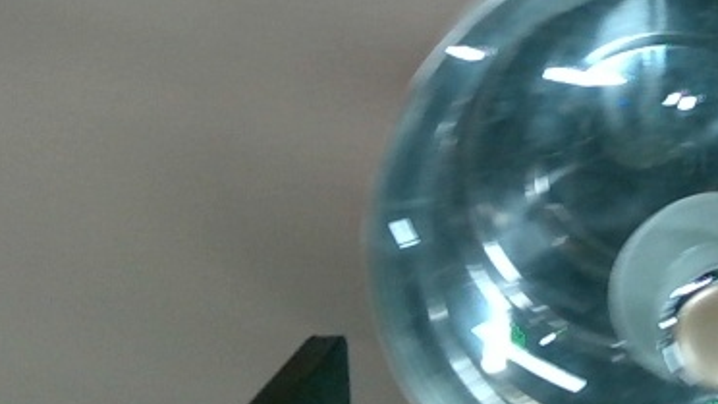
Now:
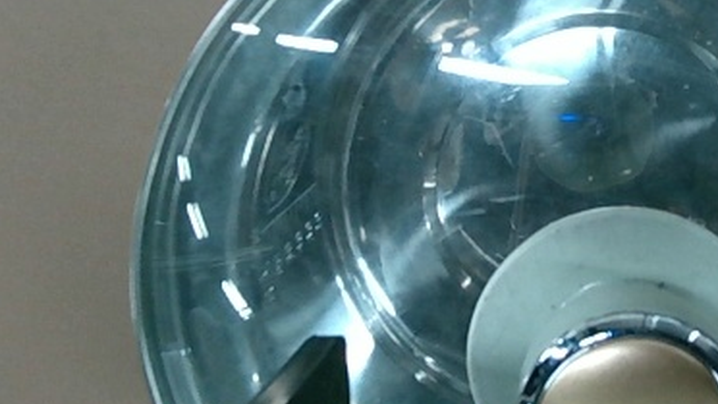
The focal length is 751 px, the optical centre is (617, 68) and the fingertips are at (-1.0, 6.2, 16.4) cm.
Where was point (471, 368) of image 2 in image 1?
[621, 300]
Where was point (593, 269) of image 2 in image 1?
[704, 234]
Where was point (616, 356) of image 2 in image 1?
out of view
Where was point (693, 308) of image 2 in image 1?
out of view
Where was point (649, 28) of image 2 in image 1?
[709, 45]
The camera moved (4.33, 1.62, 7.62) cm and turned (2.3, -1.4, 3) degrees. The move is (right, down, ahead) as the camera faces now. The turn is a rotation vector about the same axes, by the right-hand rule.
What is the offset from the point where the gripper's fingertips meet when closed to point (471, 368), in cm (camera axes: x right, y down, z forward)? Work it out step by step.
In image 1: (621, 300)
Lens distortion: small
With the camera's turn undone = (621, 300) rotated by (-2.3, 1.4, -3) degrees = (653, 333)
Shift in x = 653 − 471 = 182 px
Pixels from centre = 653 − 617 = 36 px
Depth = (focal length × move right − pixels from centre × move ahead) / shift = (751 × 4.33 − 36 × 7.62) / 182 = (3251.83 − 274.32) / 182 = 2977.51 / 182 = 16.4 cm
Right of the camera = (x − centre x) × depth / focal length = (471 − 617) × 16.4 / 751 = -3.2 cm
Down from the camera = (y − centre y) × depth / focal length = (368 − 68) × 16.4 / 751 = 6.6 cm
From the fingertips = (right, down, depth) − fingertips = (-3.2, 6.6, 16.4) − (-1.0, 6.2, 16.4) = (-2.2, 0.4, 0.0) cm
If I closed now, would that point be between the fingertips? maybe
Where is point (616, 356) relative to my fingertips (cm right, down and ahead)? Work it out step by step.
In image 1: out of view, so can't triangulate
Depth by eye ≈ 13.4 cm
Right of the camera = (x − centre x) × depth / focal length = (616 − 617) × 13.4 / 751 = 0.0 cm
Down from the camera = (y − centre y) × depth / focal length = (356 − 68) × 13.4 / 751 = 5.1 cm
From the fingertips = (right, down, depth) − fingertips = (0.0, 5.1, 13.4) − (-1.0, 6.2, 16.4) = (1.0, -1.1, -3.0) cm
If I closed now, would that point be between the fingertips? maybe
